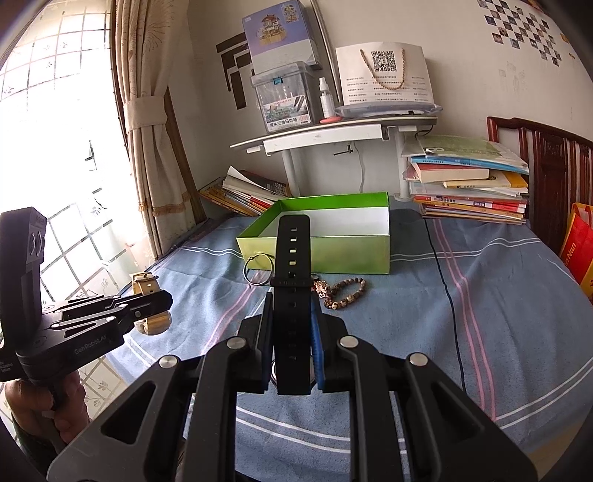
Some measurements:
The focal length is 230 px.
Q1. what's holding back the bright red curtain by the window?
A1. the curtain by the window isn't red, it's beige, and a matching band holds it back.

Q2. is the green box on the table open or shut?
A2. open

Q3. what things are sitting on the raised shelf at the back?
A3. boxes, a clear plastic bin, a white bottle and a paper bag

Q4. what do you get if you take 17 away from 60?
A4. 43

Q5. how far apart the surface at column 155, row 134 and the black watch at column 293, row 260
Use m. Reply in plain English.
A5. It comes to 0.618 metres.

